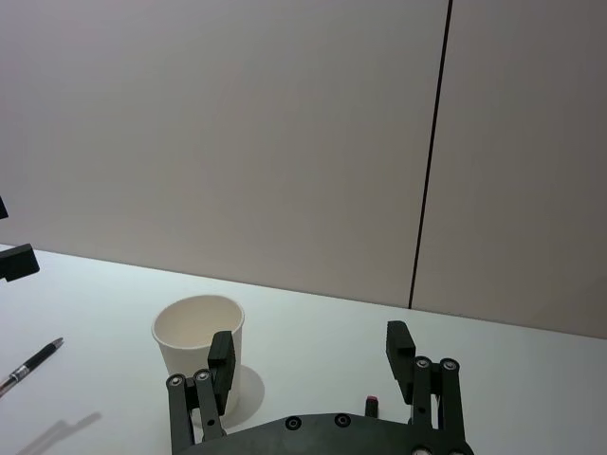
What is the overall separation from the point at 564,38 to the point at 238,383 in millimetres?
507

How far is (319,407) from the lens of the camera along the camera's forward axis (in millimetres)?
420

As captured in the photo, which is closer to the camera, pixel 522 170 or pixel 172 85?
pixel 522 170

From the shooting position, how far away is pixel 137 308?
1.909 feet

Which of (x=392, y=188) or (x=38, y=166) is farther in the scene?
(x=38, y=166)

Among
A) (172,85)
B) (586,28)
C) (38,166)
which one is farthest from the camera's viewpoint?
(38,166)

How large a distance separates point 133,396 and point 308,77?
44.2 centimetres

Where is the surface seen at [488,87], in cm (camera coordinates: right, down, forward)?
(21.4, -16.0, 42.3)

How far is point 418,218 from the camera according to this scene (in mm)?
511

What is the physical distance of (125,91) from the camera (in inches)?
21.74

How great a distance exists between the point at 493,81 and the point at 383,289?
1.038ft

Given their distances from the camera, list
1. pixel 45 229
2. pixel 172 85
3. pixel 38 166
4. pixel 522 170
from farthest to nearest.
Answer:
pixel 45 229
pixel 38 166
pixel 172 85
pixel 522 170

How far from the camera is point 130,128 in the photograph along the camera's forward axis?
1.891 feet

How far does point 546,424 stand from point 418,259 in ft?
0.777

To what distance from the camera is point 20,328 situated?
21.22 inches

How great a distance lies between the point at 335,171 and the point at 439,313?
0.267 meters

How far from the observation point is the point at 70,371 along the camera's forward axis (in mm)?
468

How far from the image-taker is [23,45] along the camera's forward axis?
1.861 feet

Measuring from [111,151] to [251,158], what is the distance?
247 mm

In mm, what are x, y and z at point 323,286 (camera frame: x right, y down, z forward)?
(36, 95, 601)

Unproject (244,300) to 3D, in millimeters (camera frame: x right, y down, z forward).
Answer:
(-92, 116, 599)

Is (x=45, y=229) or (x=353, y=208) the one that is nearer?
(x=353, y=208)

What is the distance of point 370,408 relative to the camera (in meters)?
0.400
